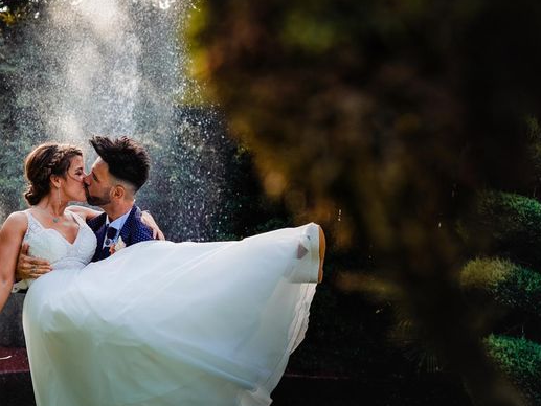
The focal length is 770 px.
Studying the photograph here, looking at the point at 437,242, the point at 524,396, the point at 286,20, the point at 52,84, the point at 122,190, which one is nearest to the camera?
the point at 437,242

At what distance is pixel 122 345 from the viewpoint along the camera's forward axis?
294cm

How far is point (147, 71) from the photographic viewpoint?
37.6 ft

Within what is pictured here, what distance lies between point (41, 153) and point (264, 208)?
20.3 ft

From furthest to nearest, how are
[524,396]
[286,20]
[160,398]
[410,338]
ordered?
[410,338], [524,396], [160,398], [286,20]

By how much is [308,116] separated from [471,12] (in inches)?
8.9

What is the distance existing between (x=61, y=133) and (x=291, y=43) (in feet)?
35.2

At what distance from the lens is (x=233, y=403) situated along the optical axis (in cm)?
301

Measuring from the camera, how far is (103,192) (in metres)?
3.45

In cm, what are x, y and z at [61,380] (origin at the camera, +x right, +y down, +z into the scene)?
(-83, 71, 308)

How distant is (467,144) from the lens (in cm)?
73

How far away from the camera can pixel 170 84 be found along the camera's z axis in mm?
11371

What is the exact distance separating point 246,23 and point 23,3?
1181cm

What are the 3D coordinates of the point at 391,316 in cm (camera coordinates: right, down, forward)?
(145, 136, 922)

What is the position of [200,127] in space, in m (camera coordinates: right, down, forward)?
(-0.99, -1.07, 10.97)

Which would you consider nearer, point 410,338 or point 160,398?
point 160,398

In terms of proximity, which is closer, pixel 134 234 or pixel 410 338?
pixel 134 234

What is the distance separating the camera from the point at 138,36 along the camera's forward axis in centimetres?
1173

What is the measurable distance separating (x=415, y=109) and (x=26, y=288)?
3.04 metres

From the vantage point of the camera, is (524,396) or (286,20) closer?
(286,20)

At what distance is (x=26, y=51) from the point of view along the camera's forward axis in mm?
11413

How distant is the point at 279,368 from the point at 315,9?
97.5 inches

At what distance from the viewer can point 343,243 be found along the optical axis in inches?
46.9
